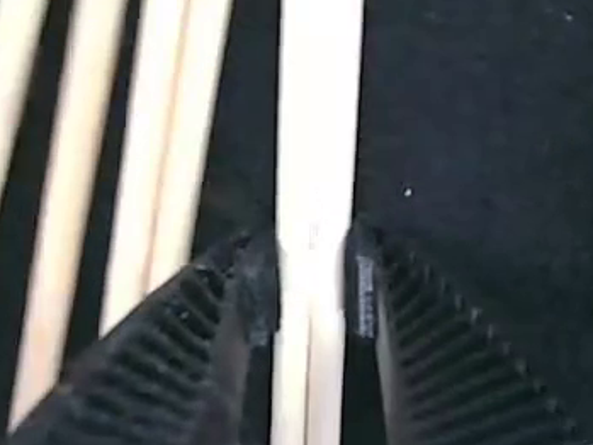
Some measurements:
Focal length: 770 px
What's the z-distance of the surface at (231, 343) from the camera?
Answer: 4.2 inches
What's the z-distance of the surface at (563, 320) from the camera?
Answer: 5.1 inches
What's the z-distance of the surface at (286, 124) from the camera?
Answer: 4.6 inches
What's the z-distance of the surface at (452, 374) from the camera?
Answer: 3.8 inches
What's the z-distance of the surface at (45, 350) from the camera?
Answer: 5.1 inches
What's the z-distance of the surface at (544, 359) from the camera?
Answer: 5.2 inches
